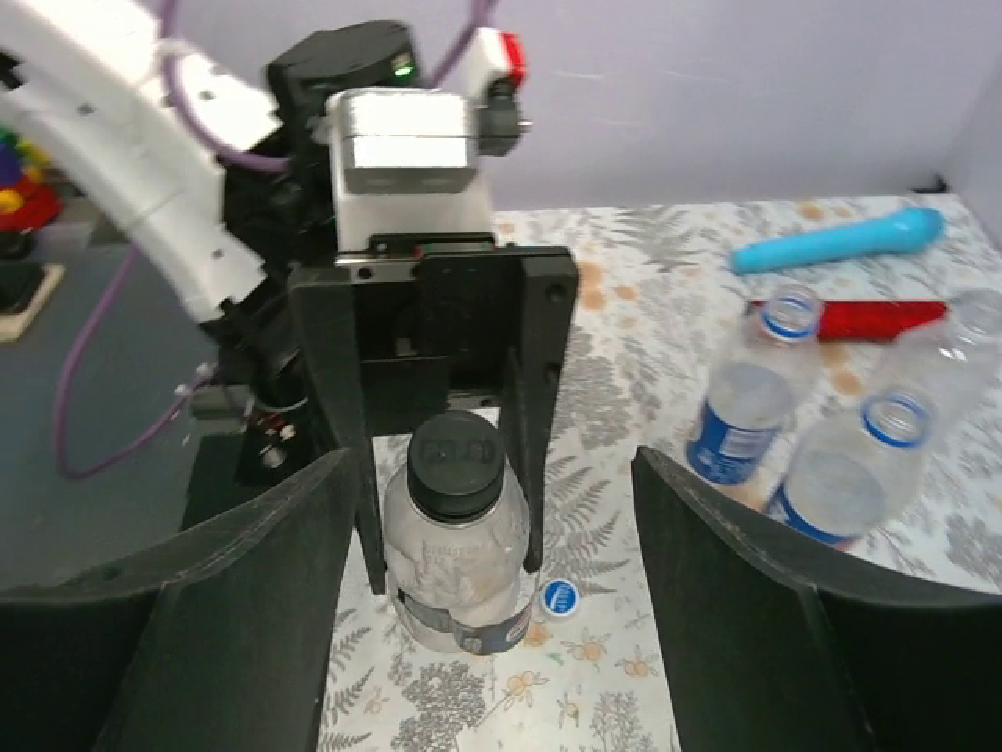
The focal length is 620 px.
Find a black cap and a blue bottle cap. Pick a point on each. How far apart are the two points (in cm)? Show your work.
Black cap: at (454, 450), depth: about 18.1 cm
Blue bottle cap: at (558, 599), depth: about 46.3 cm
Gap in the image plane: about 15.4 cm
Depth gap = 46.3 - 18.1 = 28.2 cm
Total distance = sqrt(gap in the image plane^2 + depth gap^2) = sqrt(15.4^2 + 28.2^2) = 32.1 cm
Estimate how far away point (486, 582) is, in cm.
21.1
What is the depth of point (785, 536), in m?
0.091
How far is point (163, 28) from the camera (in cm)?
33.7
